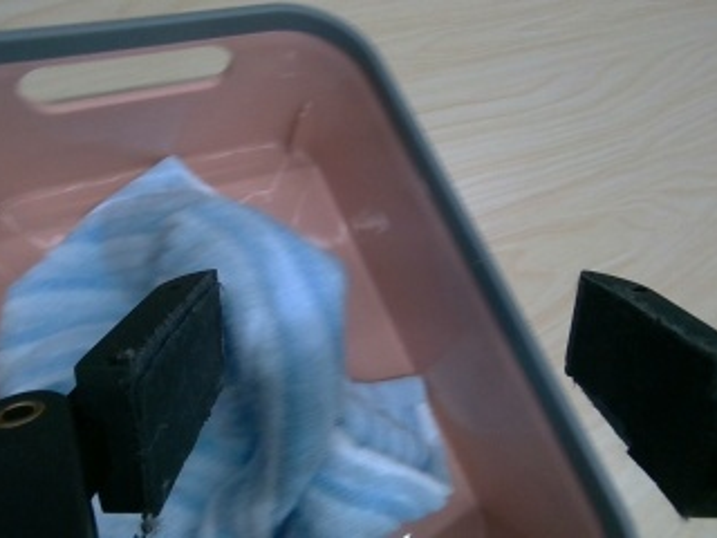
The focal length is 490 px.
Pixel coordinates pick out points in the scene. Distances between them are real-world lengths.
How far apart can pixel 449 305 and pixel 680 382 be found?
0.468 feet

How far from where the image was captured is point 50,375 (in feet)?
0.579

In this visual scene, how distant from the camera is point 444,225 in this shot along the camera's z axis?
0.200 metres

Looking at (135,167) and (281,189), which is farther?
(281,189)

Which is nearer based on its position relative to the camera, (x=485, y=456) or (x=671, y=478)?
(x=671, y=478)

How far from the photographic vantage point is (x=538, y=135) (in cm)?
35.1

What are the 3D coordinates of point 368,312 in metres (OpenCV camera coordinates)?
(0.005, 0.024, 0.264)

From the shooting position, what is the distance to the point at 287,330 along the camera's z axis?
160 mm

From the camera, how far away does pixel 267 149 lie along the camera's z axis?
0.280 m

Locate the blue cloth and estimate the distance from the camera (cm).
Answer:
(249,370), 15.3 cm

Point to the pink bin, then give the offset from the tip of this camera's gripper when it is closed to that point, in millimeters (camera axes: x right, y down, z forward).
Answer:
(440, 211), offset (25, -31, 86)

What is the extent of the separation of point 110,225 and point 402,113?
0.130 m

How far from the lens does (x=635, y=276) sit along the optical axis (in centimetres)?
32.7

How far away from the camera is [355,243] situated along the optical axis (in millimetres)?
274

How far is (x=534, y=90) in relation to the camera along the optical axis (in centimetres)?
36.8

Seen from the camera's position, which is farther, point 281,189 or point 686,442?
point 281,189

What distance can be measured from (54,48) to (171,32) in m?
0.042

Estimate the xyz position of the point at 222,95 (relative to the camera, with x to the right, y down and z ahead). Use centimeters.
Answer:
(-6.6, -8.4, 23.5)

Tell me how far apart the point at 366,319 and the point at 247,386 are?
0.115m
